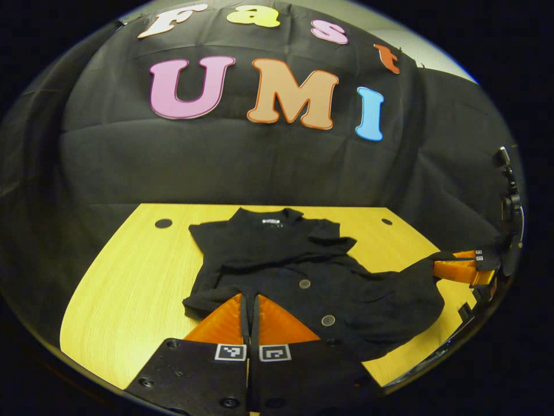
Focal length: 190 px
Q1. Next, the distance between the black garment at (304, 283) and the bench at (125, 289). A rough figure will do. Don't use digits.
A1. Thirty-four centimetres.

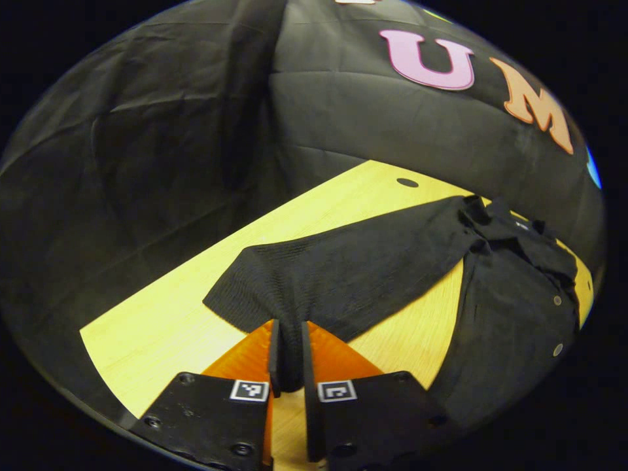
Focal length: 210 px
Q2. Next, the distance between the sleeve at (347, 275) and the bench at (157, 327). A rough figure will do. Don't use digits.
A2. Seventeen centimetres.

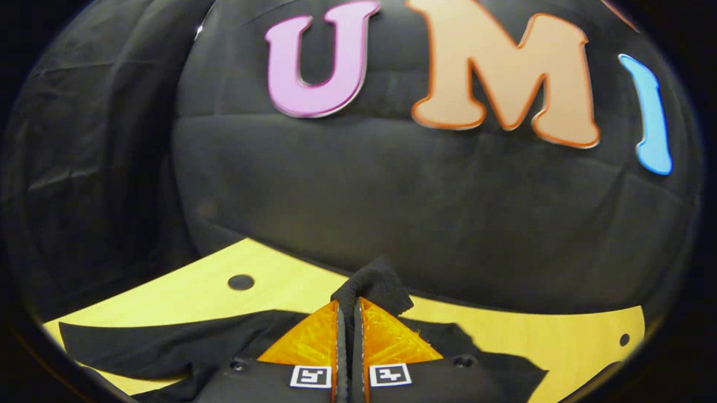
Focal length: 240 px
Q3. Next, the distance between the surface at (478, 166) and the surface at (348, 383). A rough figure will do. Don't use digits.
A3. Thirty-eight centimetres.

